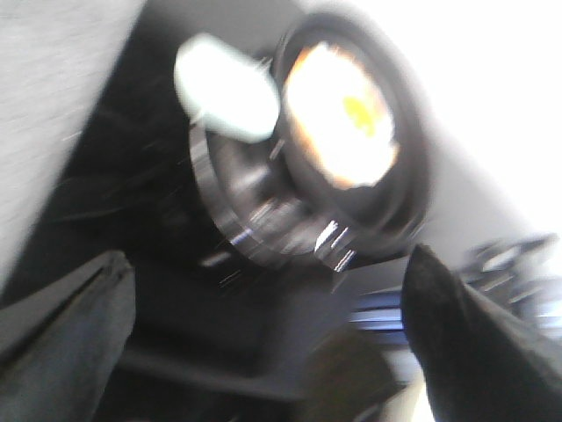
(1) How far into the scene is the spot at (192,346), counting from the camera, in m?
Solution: 0.264 m
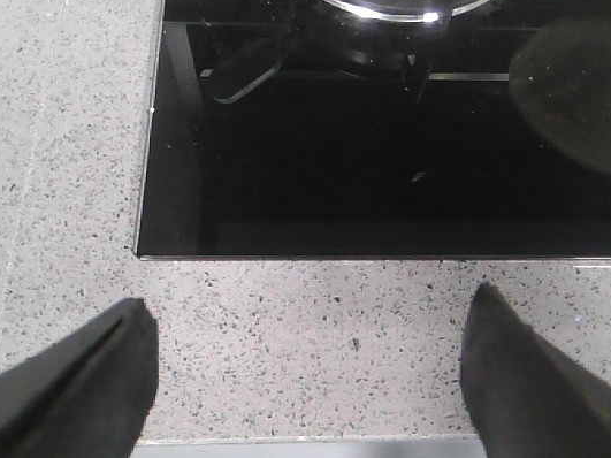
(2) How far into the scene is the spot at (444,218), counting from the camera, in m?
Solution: 0.296 m
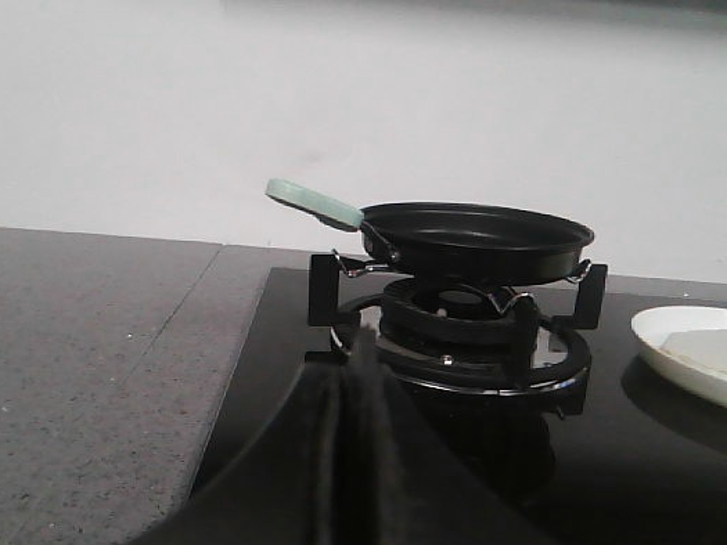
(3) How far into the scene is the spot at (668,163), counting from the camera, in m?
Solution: 0.734 m
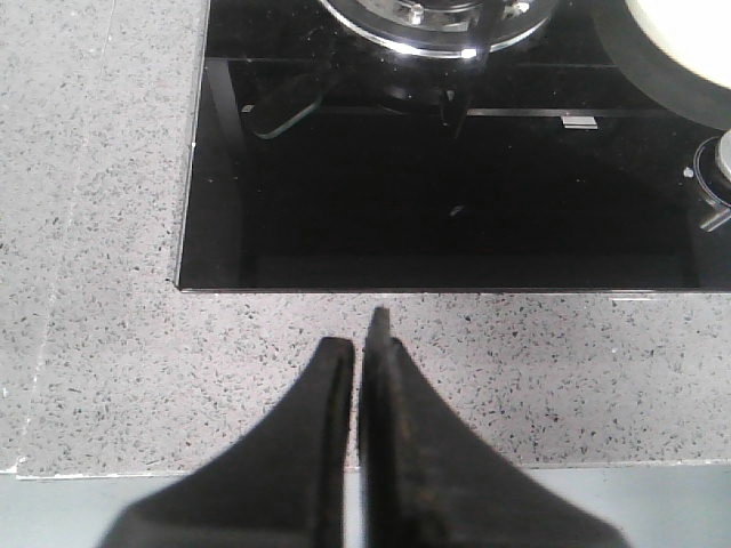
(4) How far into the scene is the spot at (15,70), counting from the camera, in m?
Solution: 0.335 m
